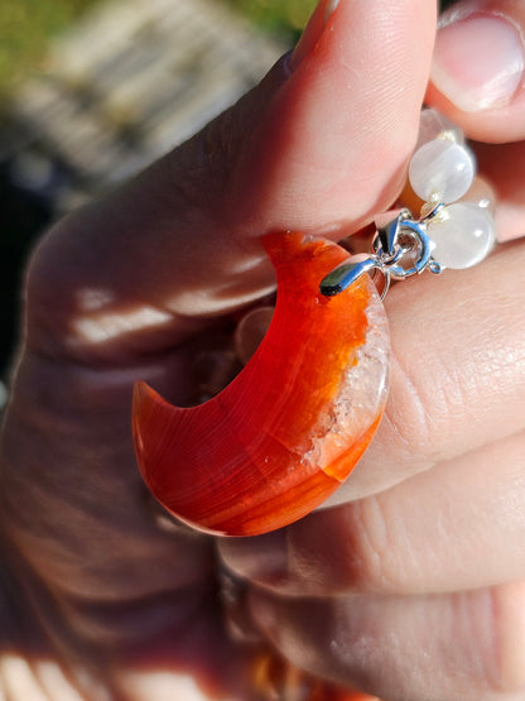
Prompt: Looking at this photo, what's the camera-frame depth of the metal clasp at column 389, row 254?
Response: Approx. 0.121 m

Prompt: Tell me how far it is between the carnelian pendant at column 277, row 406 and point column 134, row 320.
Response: Approx. 0.038 m

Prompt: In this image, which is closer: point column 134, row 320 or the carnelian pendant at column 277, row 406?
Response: The carnelian pendant at column 277, row 406

